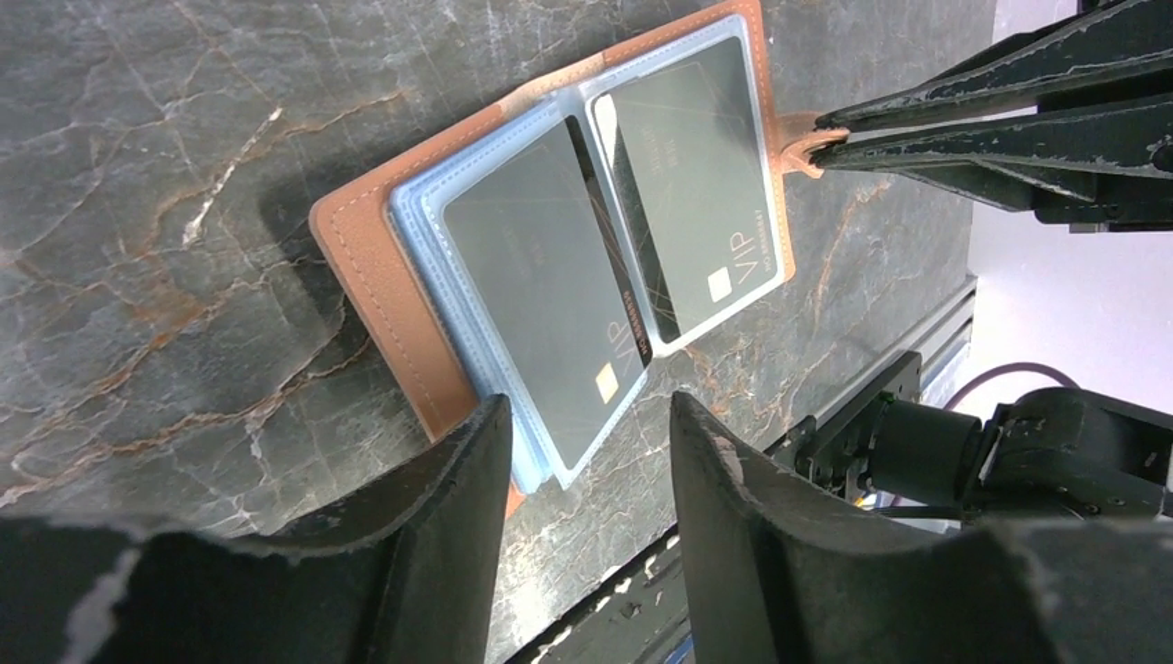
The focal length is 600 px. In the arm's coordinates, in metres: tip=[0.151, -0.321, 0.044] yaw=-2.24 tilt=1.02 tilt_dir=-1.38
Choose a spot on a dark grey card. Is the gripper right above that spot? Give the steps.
Dark grey card: pixel (527, 222)
Where the gripper would land: (541, 395)
Offset right in the image ≈ -0.005 m
Offset up in the image ≈ 0.046 m
Image right, in the arm's axes = (cos(yaw), sin(yaw)) = (cos(-2.24), sin(-2.24)) = (-0.620, -0.784)
Image up, in the arm's axes = (-sin(yaw), cos(yaw)) = (0.784, -0.620)
Move = offset right × image right + offset up × image up = -0.005 × (-0.620, -0.784) + 0.046 × (0.784, -0.620) = (0.039, -0.025) m
New position = tip + move = (0.151, -0.321) + (0.039, -0.025) = (0.190, -0.346) m
Length of the move = √(0.039² + (-0.025)²) = 0.046 m
Lined up (within 0.02 m)? 0.046 ≥ 0.02, so no
